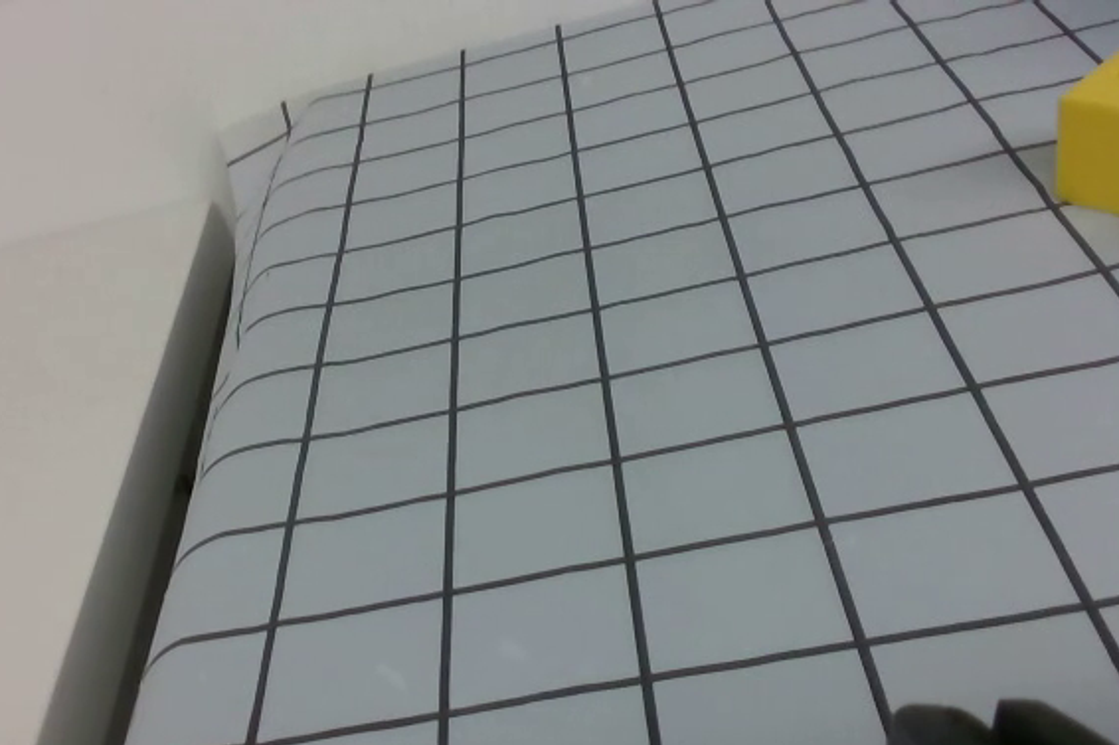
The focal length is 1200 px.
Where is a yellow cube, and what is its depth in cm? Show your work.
Position in the image: (1106, 135)
Endpoints: (1100, 66), (1100, 210)
Span in pixels = 210 - 66 = 144 px
True span: about 4.1 cm
Distance from the camera = focal length * true span / span in pixels = 1200 * 4.1 / 144 = 34.2 cm
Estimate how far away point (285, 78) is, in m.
0.586
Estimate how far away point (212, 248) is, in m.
0.592
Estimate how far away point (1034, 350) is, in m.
0.321
